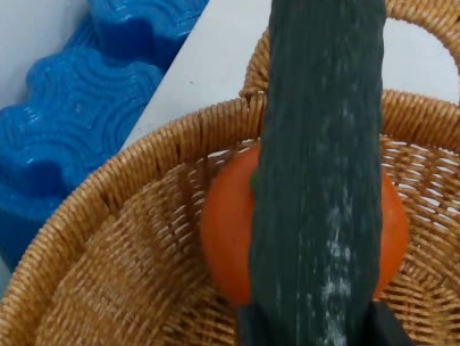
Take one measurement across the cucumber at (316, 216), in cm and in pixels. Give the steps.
True size ~ 3.4 cm
Opposite edges: (255, 214), (381, 220)
Size in the image = sqrt((381 - 255)**2 + (220 - 214)**2) = 126 px
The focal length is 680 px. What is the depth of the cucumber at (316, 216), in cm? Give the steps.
Distance from the camera = focal length * true size / size in the image = 680 * 3.4 / 126 = 18.3 cm
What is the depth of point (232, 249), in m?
0.301
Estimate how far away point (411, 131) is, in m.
0.335
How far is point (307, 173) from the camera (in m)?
0.179
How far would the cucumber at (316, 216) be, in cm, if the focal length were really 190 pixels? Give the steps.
Distance from the camera = focal length * true size / size in the image = 190 * 3.4 / 126 = 5.1 cm
